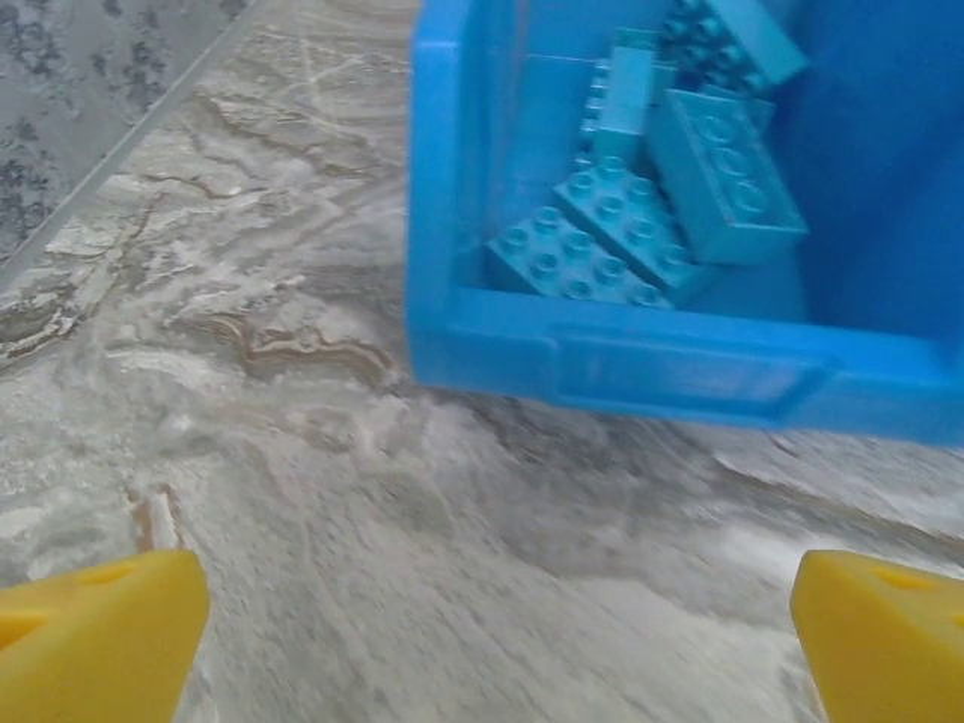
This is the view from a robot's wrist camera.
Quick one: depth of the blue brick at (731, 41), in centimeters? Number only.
25
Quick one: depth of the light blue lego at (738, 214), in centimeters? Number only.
20
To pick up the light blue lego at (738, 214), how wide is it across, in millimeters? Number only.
37
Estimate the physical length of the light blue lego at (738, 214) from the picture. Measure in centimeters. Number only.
7
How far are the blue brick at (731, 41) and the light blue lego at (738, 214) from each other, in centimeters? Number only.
11
